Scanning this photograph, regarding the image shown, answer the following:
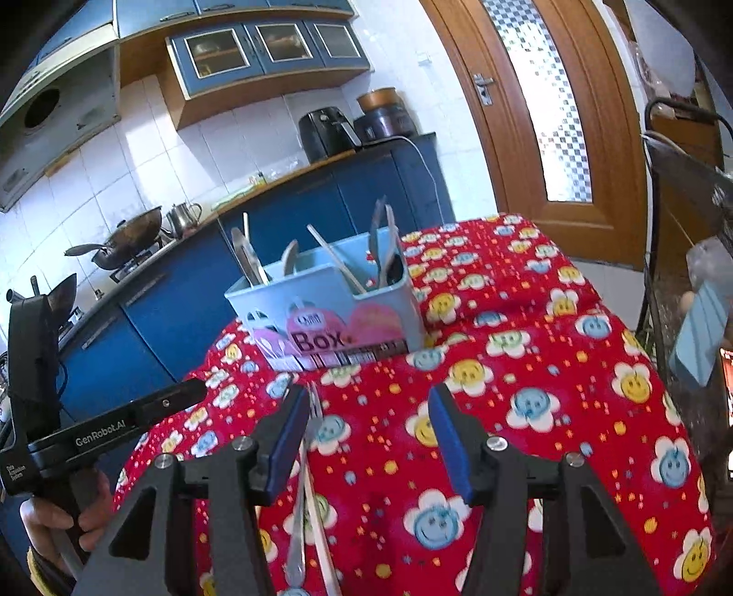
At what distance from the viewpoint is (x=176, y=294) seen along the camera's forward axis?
0.663 meters

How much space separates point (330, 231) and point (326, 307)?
0.816 metres

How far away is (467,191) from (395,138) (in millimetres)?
526

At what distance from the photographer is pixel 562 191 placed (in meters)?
1.040

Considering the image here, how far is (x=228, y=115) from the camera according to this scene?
1008mm

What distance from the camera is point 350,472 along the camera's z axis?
180 millimetres

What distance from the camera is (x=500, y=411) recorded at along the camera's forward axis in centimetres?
17.4

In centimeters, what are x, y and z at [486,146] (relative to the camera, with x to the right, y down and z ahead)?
(61.2, -88.6, 115.2)

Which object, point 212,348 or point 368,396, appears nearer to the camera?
point 368,396

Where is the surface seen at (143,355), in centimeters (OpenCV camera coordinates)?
(-63.8, 10.6, 61.0)

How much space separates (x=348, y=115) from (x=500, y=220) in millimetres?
1584

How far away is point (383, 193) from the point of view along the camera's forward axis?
3.756ft

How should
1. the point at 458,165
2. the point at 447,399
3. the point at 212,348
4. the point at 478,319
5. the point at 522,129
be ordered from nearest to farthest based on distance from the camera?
the point at 447,399
the point at 478,319
the point at 212,348
the point at 522,129
the point at 458,165

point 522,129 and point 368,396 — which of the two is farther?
point 522,129

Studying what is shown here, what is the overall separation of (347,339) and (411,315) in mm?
65

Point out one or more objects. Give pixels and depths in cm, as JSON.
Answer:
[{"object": "light blue utensil box", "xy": [330, 303], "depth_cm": 24.8}, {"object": "slim metal utensil", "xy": [297, 527], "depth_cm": 15.1}, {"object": "wok", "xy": [133, 234], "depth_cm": 64.5}]

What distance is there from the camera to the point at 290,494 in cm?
17.7

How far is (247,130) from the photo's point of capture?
1.104 m
